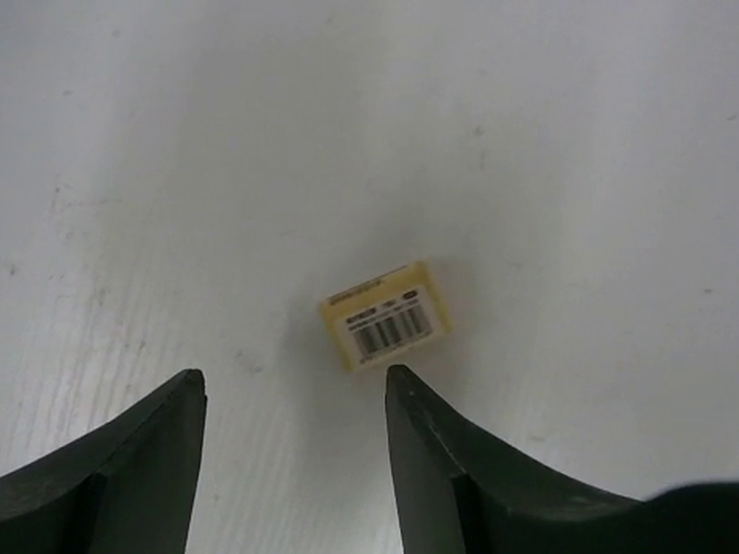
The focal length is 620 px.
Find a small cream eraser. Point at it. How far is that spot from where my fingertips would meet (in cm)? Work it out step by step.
Where the fingertips would meet: pixel (295, 381), depth ≈ 14.9 cm
Small cream eraser: pixel (392, 314), depth ≈ 16.9 cm
Forward = object depth - fingertip depth = 16.9 - 14.9 = 2.0 cm
Right of the fingertips ≈ 2.6 cm
Down from the fingertips ≈ -1.6 cm
Total distance = √(forward² + right² + down²) = √(2.0² + 2.6² + (-1.6)²) = 3.6 cm
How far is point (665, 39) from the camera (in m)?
0.173
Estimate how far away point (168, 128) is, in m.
0.186
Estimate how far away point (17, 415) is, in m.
0.191
